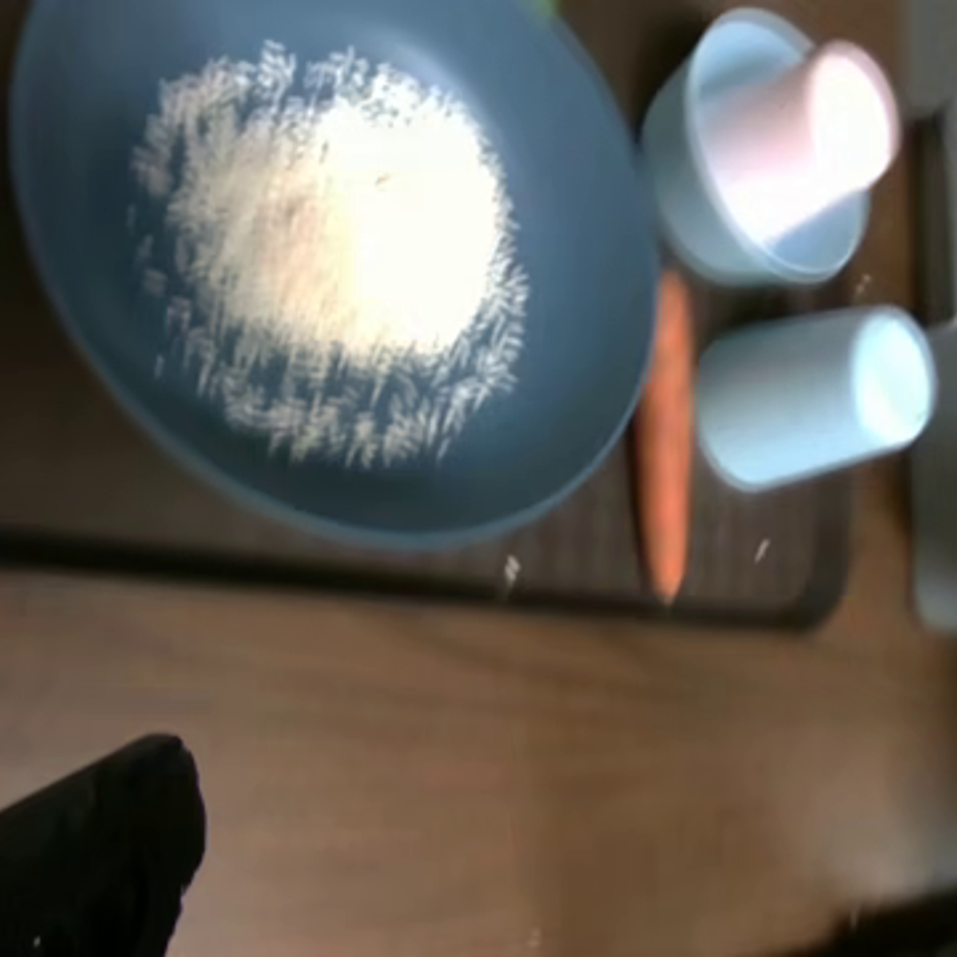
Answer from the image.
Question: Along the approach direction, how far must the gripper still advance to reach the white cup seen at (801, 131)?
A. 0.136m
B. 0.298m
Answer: B

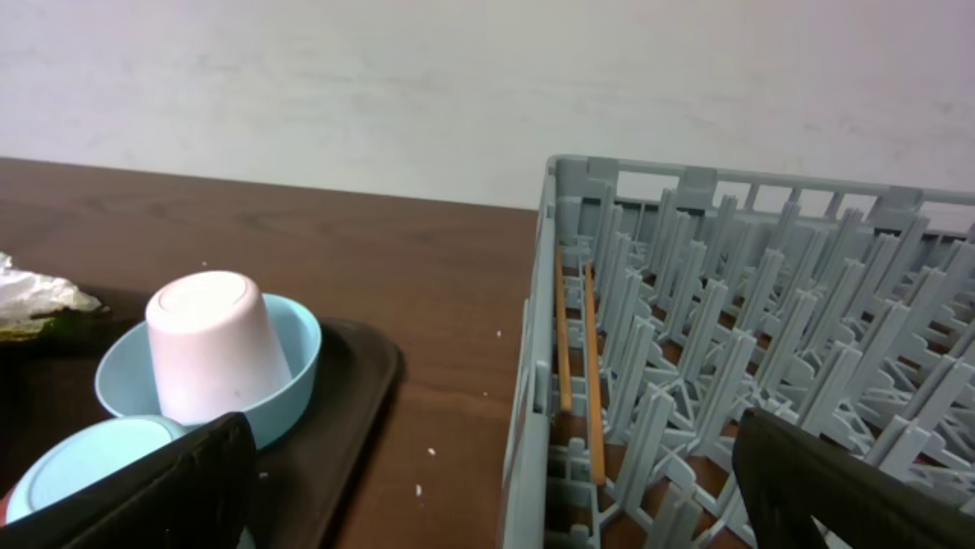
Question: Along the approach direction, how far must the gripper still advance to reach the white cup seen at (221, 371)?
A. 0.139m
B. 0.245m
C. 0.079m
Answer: A

